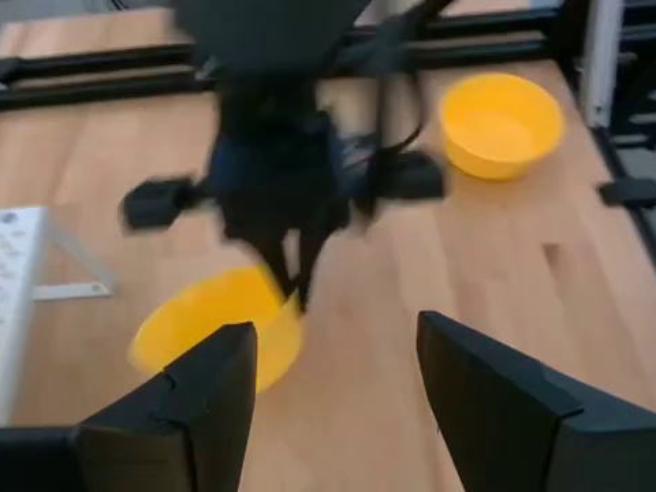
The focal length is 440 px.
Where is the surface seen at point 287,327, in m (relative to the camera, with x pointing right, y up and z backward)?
(-0.026, -0.052, -0.280)

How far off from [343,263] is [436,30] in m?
0.341

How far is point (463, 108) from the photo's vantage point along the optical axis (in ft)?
1.637

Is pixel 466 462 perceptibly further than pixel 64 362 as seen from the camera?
No

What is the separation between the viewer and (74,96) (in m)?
0.539

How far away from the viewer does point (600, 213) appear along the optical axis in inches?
18.18

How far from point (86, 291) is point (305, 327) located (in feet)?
0.725

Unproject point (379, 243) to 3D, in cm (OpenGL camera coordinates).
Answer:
(5.0, 0.2, -44.6)

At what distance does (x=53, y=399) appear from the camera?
0.372 m

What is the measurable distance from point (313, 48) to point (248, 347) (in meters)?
0.111

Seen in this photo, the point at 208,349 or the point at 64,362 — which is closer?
the point at 208,349

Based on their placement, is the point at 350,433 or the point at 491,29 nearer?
the point at 350,433

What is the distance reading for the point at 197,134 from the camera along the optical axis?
51.8 cm

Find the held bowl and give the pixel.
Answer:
(209, 304)

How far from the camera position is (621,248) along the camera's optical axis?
1.455ft

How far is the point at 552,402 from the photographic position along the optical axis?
6.5cm

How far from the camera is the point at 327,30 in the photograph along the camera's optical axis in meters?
0.153

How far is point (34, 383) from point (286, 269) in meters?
0.286
